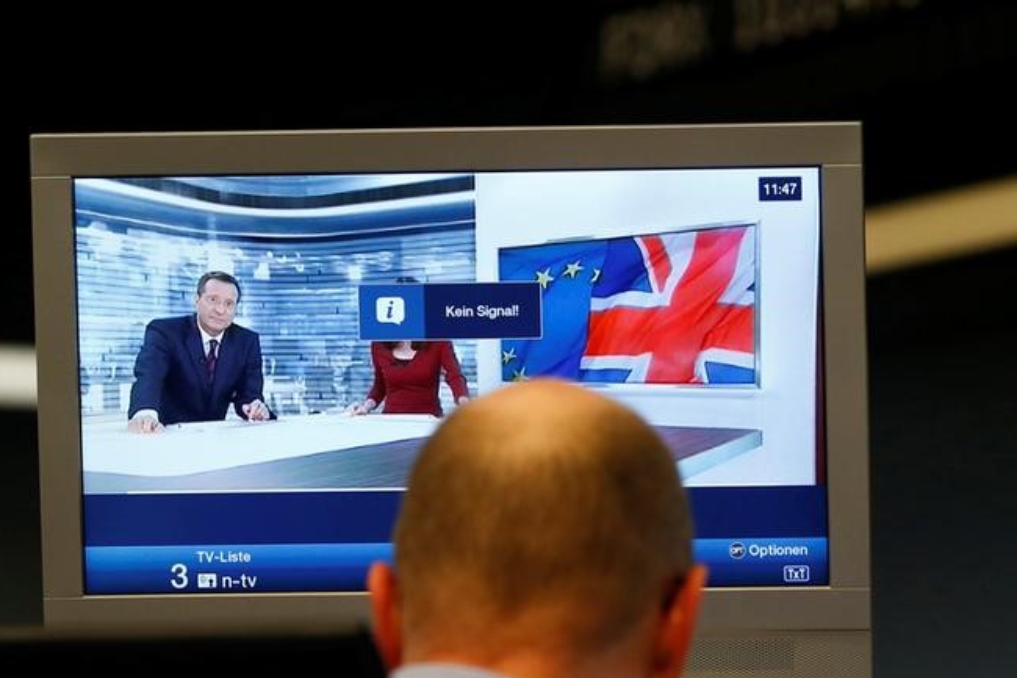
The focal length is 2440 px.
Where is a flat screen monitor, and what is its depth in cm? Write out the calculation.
Location: (476, 293)
Edge pixels: (38, 349), (864, 362)
Span in pixels = √((864 − 38)² + (362 − 349)²) = 826 px
True span ≈ 66.5 cm
Depth = focal length × true span ÷ span in pixels = 2440 × 66.5 ÷ 826 = 196.4 cm
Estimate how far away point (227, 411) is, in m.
1.964
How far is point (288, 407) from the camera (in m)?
1.958
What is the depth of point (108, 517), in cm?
198.3
